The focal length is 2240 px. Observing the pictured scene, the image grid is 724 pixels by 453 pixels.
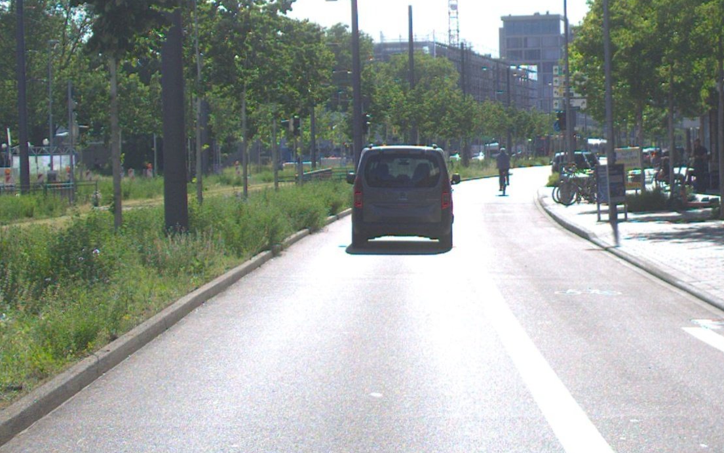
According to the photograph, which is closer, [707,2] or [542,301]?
[542,301]

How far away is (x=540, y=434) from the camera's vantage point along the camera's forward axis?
12515mm

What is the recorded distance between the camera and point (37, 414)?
12.5 meters

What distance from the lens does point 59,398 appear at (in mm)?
13393

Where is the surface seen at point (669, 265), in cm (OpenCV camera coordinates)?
(432, 54, 3139)

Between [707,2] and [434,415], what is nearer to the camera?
[434,415]

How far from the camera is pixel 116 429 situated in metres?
12.7

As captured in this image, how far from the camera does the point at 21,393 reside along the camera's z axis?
13.7m

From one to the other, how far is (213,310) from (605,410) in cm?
908

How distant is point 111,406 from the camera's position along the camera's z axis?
542 inches

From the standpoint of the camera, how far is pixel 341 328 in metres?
20.1

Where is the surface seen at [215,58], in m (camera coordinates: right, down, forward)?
(-2.45, -2.80, 37.74)

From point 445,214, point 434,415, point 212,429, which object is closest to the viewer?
point 212,429

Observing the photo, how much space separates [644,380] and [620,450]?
3833 mm

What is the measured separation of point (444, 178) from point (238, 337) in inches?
781

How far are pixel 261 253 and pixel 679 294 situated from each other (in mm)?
8518

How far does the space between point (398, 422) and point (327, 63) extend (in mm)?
44522

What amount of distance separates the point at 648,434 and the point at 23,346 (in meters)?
5.57

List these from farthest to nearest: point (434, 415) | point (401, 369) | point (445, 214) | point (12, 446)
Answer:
point (445, 214), point (401, 369), point (434, 415), point (12, 446)

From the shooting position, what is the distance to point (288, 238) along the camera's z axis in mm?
35816

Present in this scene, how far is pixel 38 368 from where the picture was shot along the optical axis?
1488cm

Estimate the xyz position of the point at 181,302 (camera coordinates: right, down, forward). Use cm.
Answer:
(-175, 73, 2188)

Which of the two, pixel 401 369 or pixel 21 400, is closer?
pixel 21 400
